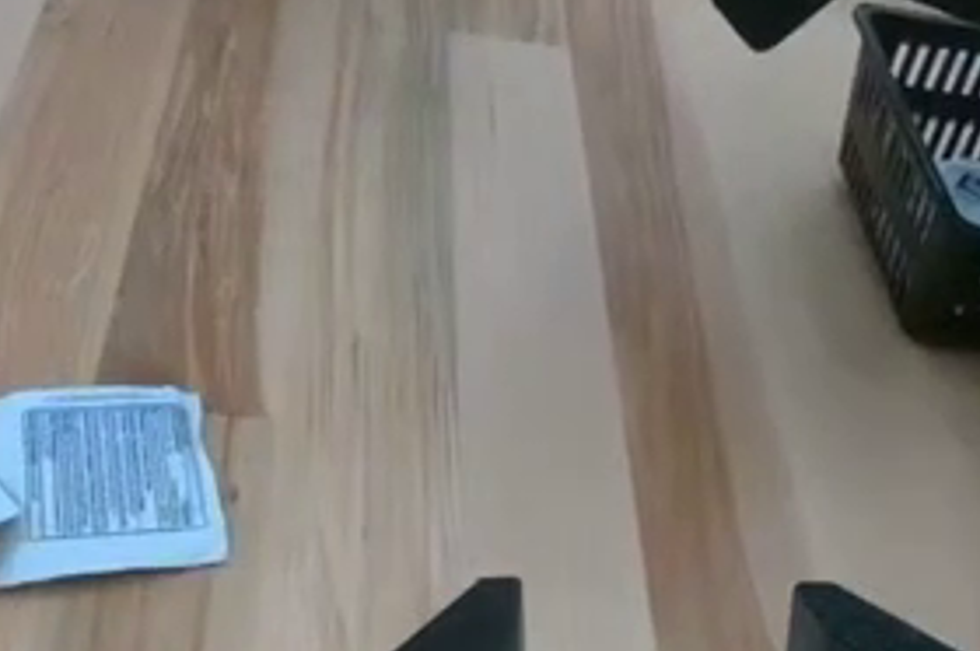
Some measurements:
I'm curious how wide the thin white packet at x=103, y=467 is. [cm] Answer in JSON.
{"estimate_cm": 4}
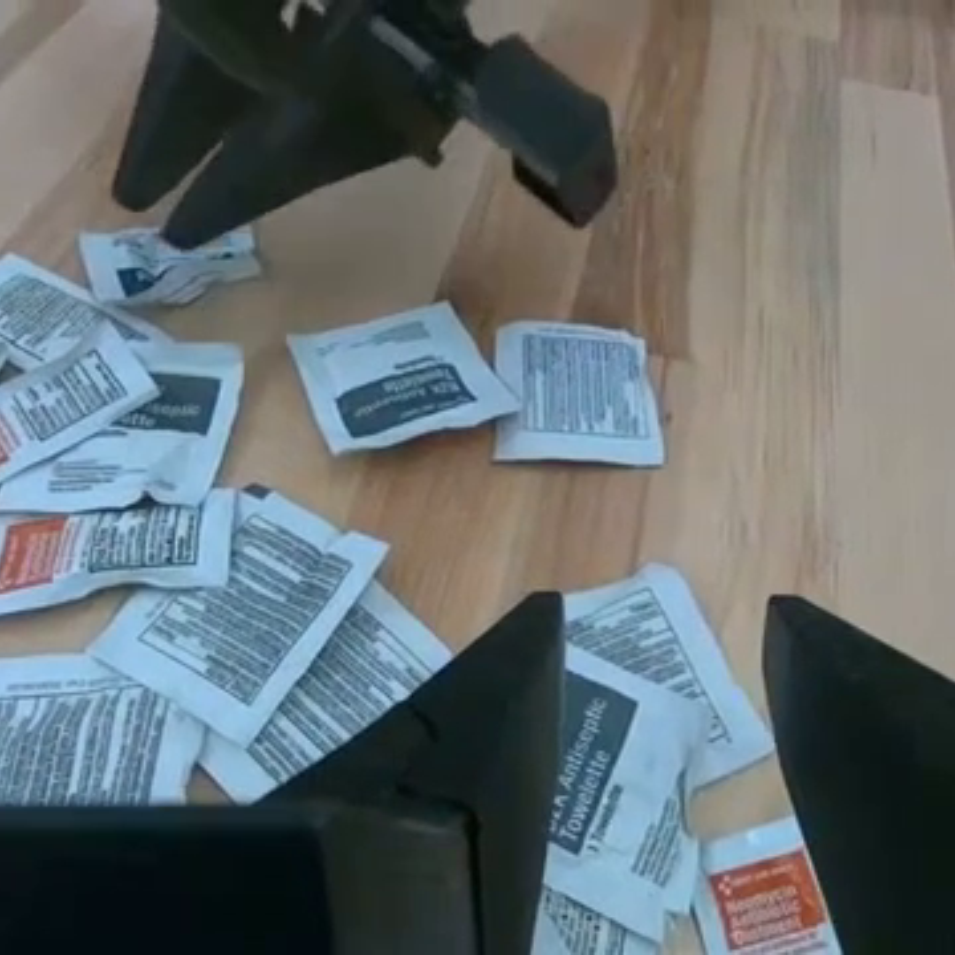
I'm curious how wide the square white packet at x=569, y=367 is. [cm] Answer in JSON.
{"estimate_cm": 4}
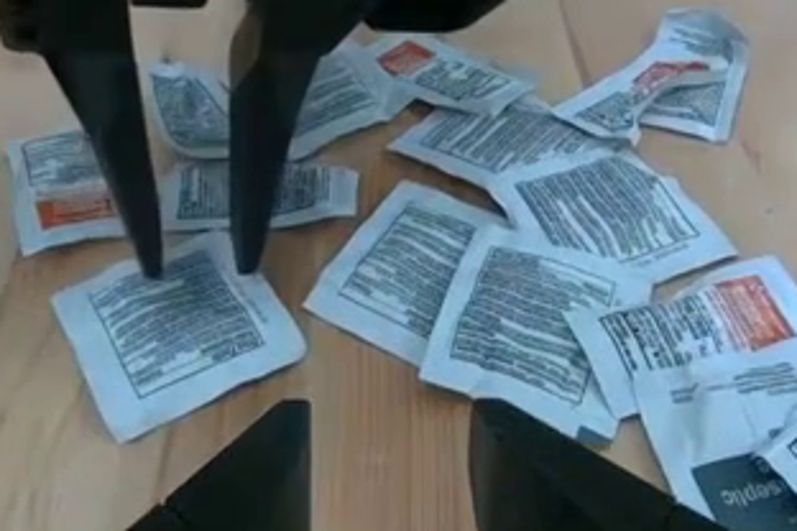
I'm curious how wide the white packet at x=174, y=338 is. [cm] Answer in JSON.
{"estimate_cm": 5}
